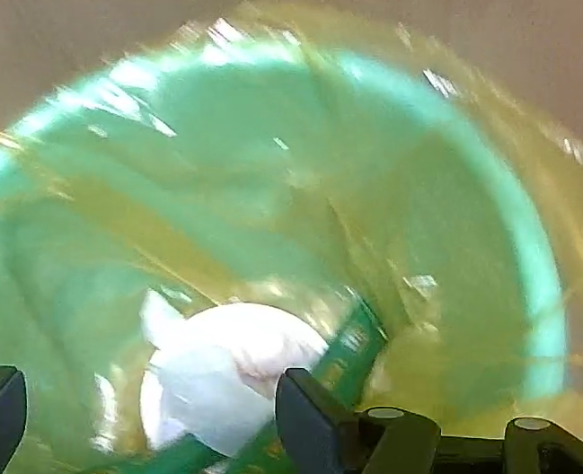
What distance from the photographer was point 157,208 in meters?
0.429

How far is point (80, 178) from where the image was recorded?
0.391m

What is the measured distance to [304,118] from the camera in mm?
393

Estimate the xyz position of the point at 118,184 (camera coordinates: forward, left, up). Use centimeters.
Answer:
(40.7, 10.7, 3.3)

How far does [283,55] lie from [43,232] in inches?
7.00

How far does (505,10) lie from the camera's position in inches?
12.27

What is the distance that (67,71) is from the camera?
0.412 m

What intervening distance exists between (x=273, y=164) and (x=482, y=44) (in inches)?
6.00

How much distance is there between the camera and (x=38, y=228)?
0.382 meters

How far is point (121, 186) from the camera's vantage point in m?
0.408

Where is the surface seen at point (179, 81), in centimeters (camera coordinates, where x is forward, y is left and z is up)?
(37.8, 6.3, 9.0)

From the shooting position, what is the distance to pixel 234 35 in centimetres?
37.1

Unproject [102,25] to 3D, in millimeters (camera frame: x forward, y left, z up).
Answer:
(414, 120, 140)

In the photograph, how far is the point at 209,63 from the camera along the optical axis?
0.373m
